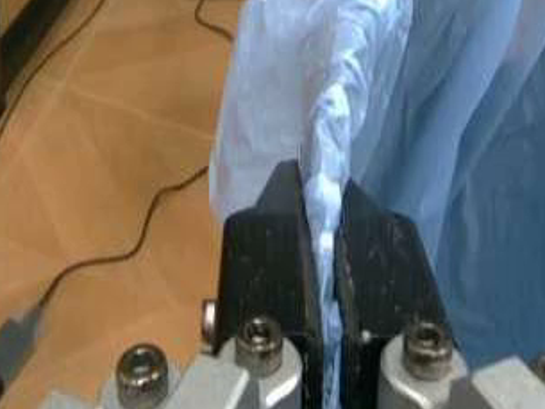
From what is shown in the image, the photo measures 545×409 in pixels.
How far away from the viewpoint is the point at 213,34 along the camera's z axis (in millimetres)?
1616

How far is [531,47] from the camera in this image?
177mm

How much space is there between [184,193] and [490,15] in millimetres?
1109

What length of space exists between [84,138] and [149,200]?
0.20m

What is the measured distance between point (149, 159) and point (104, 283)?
27.9cm

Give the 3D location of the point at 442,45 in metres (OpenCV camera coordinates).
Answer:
(0.047, -0.033, 0.159)

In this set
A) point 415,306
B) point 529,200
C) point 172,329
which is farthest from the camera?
point 172,329

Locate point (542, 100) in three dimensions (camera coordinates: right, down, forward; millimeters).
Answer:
(89, -25, 190)

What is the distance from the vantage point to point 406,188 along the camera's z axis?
0.19m

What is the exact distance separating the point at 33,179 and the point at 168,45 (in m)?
0.51

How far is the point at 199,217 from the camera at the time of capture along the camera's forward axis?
47.66 inches

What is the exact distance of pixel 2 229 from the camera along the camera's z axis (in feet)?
3.56

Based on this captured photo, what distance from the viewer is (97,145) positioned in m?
1.27

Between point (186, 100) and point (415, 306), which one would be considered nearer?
point (415, 306)

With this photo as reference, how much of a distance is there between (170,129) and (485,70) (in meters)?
1.22

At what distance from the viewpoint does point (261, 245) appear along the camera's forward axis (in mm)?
101

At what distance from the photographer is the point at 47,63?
1.39 metres

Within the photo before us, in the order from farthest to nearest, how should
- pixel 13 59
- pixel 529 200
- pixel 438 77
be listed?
pixel 13 59, pixel 529 200, pixel 438 77

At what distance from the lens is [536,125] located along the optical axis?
194 mm

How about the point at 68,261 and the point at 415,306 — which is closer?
the point at 415,306

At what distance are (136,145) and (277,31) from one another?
3.952ft

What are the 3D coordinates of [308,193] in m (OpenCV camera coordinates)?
(0.007, -0.001, 0.107)

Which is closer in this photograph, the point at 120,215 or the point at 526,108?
the point at 526,108
